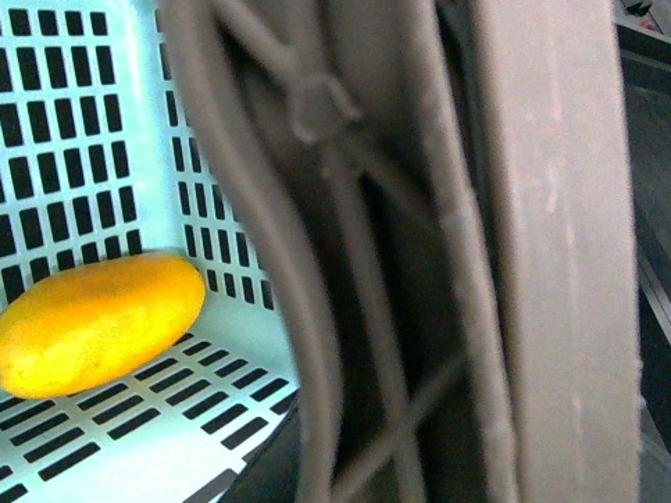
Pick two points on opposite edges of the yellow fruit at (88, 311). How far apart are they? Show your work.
Actual size ~ 6.0 cm
Edge pixels: (76, 269), (109, 379)
Size in pixels = sqrt((109 - 76)**2 + (379 - 269)**2) = 115 px
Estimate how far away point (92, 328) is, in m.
0.263
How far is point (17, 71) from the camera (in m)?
0.274
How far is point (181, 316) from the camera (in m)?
0.299
